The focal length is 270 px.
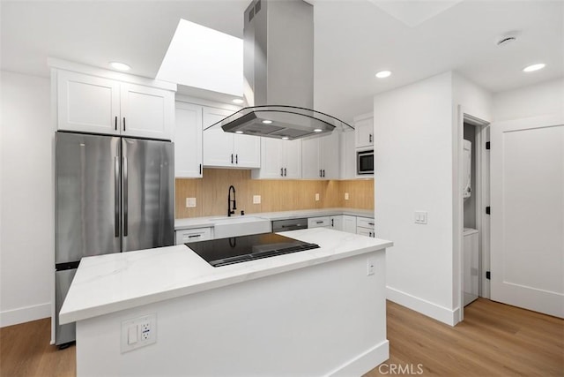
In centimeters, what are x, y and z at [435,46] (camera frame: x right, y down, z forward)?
(124, -114, 218)

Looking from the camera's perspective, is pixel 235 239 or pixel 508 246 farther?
pixel 508 246

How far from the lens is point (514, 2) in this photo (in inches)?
65.4

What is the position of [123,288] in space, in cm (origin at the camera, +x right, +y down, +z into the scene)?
(-68, 43, 117)

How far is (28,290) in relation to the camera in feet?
9.00

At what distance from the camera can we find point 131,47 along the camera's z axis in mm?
2119

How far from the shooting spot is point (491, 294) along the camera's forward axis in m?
3.25

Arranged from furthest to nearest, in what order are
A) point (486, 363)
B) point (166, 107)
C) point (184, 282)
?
point (166, 107)
point (486, 363)
point (184, 282)

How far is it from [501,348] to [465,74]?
2536 mm

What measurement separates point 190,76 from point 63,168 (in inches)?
60.5

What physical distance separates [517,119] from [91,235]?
14.8 ft

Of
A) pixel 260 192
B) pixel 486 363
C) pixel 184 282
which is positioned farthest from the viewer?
pixel 260 192

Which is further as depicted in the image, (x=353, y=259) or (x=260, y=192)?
(x=260, y=192)

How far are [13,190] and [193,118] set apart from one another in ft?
6.25

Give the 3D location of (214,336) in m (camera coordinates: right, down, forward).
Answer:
(-0.34, 0.74, 1.34)

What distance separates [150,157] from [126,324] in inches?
71.0

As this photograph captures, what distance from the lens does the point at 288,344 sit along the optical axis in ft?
5.23

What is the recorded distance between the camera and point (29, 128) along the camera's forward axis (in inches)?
107

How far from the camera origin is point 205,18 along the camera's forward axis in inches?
70.0

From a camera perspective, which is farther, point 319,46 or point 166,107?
point 166,107

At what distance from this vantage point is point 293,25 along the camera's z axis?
1.68 m

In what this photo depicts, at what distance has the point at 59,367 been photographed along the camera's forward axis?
6.75 feet

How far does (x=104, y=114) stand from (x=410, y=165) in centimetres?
311
